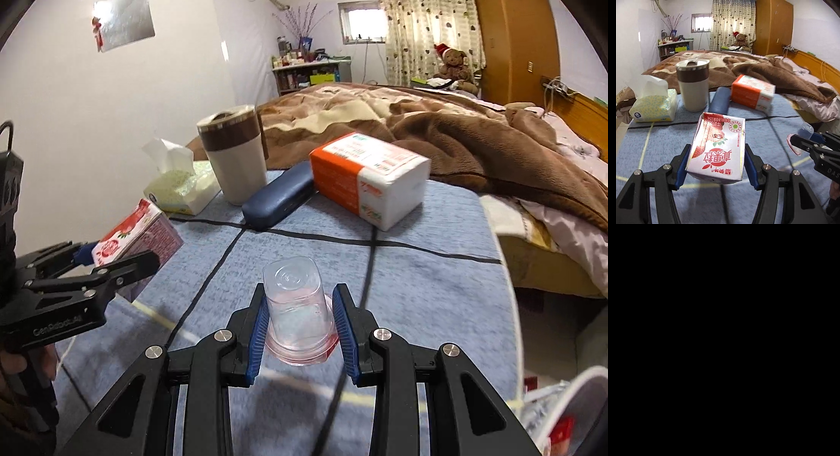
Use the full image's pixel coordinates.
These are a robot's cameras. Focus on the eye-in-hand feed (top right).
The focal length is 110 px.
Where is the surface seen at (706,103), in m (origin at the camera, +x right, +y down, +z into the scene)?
(-0.062, -0.024, 0.300)

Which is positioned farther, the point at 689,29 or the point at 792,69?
the point at 689,29

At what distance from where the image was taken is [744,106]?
33.0 centimetres

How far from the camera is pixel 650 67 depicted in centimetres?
138.0

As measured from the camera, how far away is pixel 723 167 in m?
0.080

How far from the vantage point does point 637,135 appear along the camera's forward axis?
0.636ft

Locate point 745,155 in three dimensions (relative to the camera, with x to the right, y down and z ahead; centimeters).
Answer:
(1.8, 4.2, 9.7)

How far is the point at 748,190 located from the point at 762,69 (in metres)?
0.659

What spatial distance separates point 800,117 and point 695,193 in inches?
15.24

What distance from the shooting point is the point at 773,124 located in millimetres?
282

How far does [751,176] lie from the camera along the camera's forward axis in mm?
77

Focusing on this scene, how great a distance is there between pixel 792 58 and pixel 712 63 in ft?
5.320

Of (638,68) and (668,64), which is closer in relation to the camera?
(668,64)

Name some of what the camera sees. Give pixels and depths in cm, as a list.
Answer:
- orange-and-white tissue pack (752,93): 29.4 cm
- yellow tissue pack (654,107): 21.4 cm
- dark blue case (719,102): 29.4 cm
- brown blanket (769,72): 61.9 cm
- tumbler (693,86): 23.8 cm

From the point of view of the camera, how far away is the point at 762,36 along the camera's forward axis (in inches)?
65.29

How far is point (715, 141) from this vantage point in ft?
0.318

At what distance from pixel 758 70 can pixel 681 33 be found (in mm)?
2229
